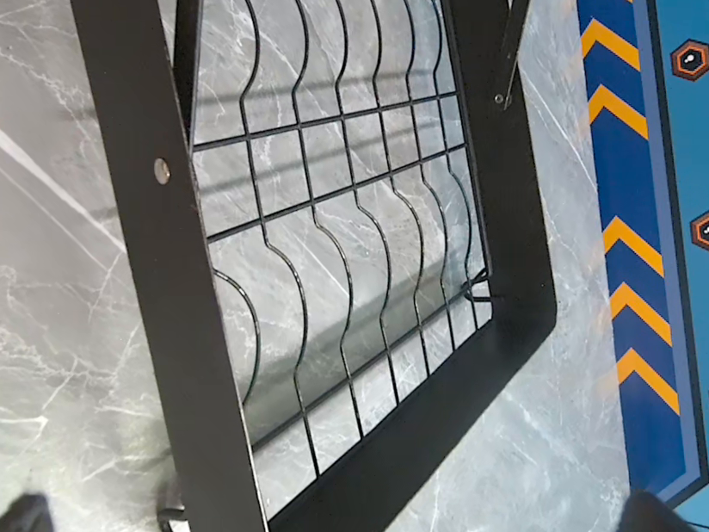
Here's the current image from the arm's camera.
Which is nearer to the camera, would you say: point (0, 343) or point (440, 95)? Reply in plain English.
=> Of point (0, 343) and point (440, 95), nearest the camera position is point (0, 343).
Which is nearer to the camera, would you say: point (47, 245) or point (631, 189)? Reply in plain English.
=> Of point (47, 245) and point (631, 189), nearest the camera position is point (47, 245).
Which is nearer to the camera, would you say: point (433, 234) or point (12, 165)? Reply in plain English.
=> Of point (433, 234) and point (12, 165), nearest the camera position is point (12, 165).
